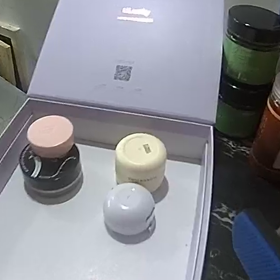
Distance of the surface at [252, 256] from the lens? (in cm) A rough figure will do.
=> 10 centimeters.
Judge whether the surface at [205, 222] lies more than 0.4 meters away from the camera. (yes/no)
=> No.
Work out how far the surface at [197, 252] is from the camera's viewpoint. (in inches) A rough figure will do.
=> 10 inches.
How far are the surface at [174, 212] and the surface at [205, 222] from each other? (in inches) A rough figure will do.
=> 3 inches.
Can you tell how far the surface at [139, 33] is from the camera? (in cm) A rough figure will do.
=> 38 centimeters.
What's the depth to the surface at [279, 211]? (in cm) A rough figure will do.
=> 34 centimeters.
